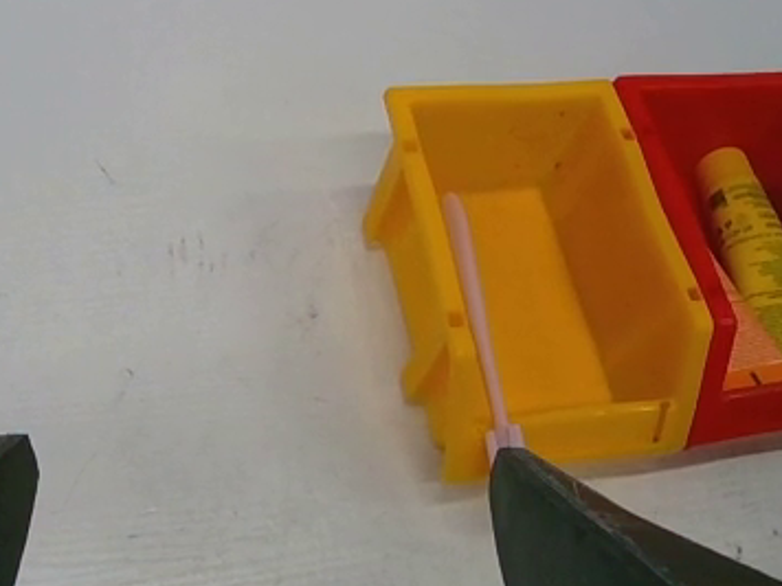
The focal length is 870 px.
Query: By how much, and which way, is the yellow tube near (x=767, y=271) off to the side of the gripper? Measure in cm. Use a full sentence.
Result: With respect to the gripper tips, the lateral displacement of the yellow tube near (x=767, y=271) is 24.7 centimetres right.
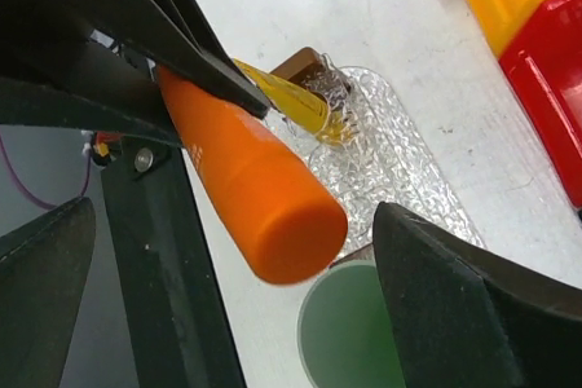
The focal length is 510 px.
Query: By how much, and which way, is the pale green cup near (x=345, y=339) off to the side of the gripper? Measure in cm. Use a full sentence.
Result: With respect to the gripper tips, the lateral displacement of the pale green cup near (x=345, y=339) is 7.2 centimetres right.
